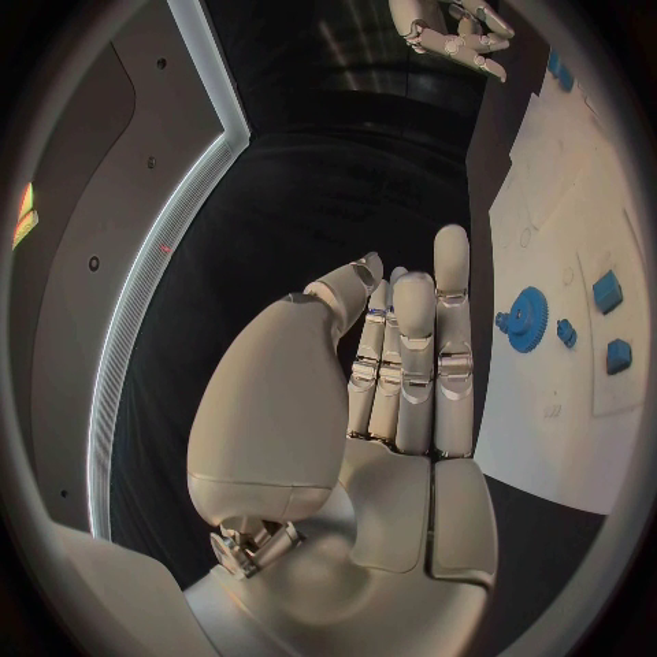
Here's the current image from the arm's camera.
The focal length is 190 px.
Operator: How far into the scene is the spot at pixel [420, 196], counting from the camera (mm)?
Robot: 767 millimetres.
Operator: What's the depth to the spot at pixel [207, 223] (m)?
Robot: 0.978 metres.
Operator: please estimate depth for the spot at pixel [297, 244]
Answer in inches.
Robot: 31.2 inches.
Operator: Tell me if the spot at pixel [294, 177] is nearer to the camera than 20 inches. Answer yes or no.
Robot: No.
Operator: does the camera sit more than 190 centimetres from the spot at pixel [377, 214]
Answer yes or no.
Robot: No.
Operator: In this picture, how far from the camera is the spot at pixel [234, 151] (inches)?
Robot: 47.0 inches.
